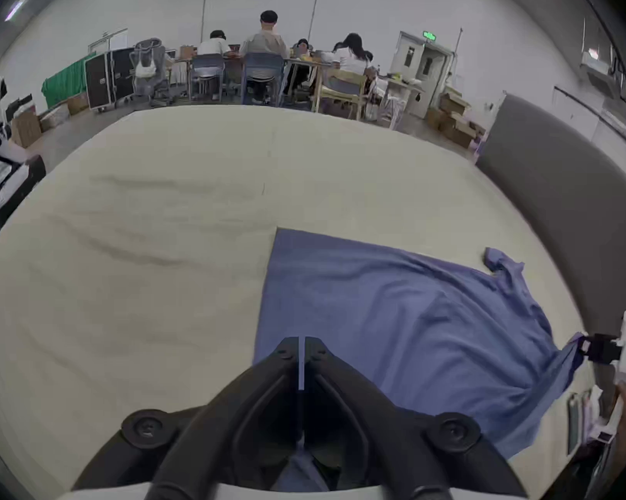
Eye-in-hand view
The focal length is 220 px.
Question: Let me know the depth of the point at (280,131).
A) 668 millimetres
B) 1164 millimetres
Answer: A

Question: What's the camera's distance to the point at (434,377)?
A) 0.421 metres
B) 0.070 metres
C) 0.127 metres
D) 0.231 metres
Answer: D

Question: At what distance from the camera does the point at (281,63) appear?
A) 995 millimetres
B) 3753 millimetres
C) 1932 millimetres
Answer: C

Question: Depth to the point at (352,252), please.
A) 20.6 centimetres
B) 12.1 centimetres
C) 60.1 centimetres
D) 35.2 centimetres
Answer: D

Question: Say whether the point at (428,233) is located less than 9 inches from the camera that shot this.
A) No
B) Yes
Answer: A

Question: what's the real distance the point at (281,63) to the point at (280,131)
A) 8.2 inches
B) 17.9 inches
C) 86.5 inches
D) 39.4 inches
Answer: C

